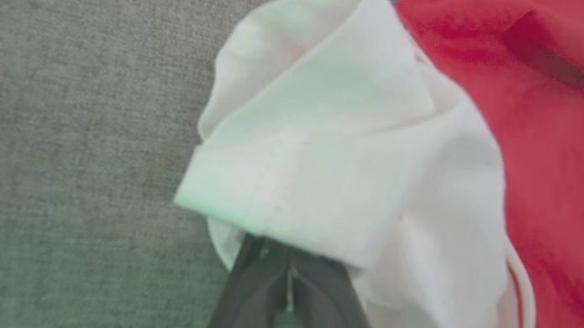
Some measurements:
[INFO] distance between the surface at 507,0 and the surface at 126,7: 0.134 m
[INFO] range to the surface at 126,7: 0.113 m
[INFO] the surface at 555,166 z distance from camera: 0.158 m
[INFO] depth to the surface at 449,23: 0.150 m
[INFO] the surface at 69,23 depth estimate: 0.106 m
